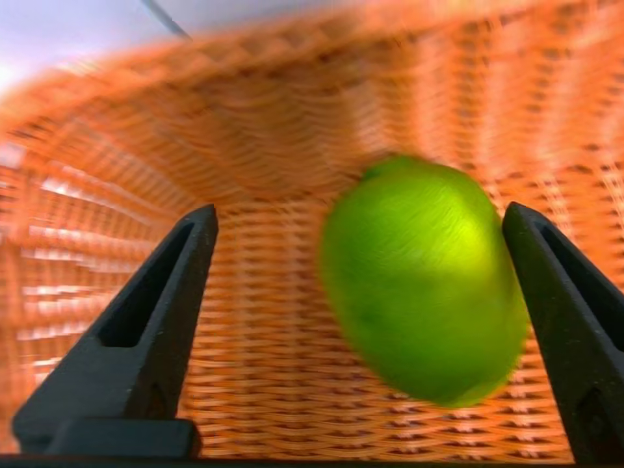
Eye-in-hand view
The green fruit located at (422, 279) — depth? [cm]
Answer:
11.9 cm
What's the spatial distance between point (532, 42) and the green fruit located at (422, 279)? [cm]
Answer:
7.5 cm
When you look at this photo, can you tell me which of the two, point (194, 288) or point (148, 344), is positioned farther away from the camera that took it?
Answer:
Point (194, 288)
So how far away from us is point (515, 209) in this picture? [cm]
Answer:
12.0 cm
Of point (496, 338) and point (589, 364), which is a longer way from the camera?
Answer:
Point (496, 338)
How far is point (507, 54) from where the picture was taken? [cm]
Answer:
12.2 cm
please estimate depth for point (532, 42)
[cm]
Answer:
11.8 cm
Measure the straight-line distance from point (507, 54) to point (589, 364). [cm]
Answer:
9.0 cm
